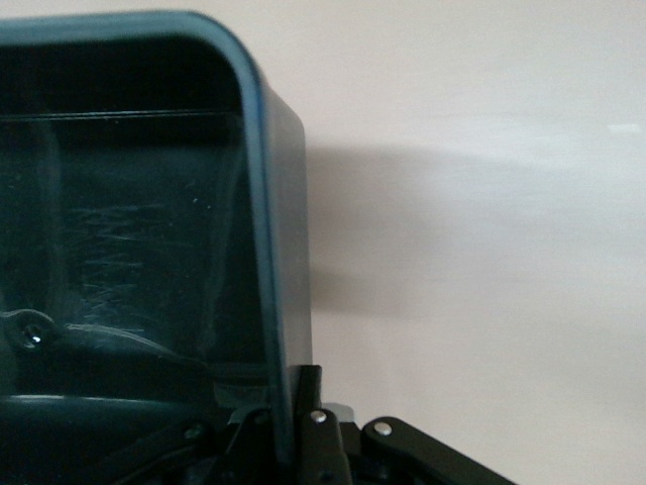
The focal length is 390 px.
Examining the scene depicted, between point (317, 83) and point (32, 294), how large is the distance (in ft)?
0.68

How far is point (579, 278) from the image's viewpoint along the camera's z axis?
0.811ft

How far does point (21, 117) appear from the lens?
7.41 inches

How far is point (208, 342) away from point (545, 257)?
212mm

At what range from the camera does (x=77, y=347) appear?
0.22m

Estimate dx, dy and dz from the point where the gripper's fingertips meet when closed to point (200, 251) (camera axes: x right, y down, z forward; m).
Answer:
(-0.053, -0.056, 0.035)

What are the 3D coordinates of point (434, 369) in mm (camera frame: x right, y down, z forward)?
(77, 88, 274)

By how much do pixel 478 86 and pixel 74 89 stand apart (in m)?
0.21

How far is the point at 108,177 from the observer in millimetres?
192

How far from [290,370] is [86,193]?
15.2 cm

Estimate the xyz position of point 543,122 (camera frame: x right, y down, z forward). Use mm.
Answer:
(131, -73, 233)

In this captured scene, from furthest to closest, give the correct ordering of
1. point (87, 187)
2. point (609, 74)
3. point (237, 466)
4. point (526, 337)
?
point (526, 337) > point (609, 74) > point (87, 187) > point (237, 466)

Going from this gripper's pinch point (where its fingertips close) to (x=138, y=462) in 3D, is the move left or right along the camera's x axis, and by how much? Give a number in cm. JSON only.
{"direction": "left", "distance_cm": 3.6}

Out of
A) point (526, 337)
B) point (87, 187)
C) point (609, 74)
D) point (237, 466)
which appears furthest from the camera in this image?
point (526, 337)

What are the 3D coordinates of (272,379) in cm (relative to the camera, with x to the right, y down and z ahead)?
(-1.5, 3.7, 10.7)

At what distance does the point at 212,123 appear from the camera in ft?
0.60

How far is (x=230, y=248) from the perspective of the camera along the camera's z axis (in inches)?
7.77

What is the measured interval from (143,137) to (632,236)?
0.932ft

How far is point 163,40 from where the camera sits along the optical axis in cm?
8.4

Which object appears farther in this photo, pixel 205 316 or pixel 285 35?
pixel 285 35

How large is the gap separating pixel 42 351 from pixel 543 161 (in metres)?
0.32

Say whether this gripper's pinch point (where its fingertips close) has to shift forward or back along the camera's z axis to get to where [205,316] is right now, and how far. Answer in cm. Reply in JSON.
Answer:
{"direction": "forward", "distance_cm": 4.3}

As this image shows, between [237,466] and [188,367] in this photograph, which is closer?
[237,466]

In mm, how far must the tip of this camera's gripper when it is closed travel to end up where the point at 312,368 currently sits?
13

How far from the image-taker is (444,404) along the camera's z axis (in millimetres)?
277

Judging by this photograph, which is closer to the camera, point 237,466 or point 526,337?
point 237,466

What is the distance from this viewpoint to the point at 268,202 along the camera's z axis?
86 mm
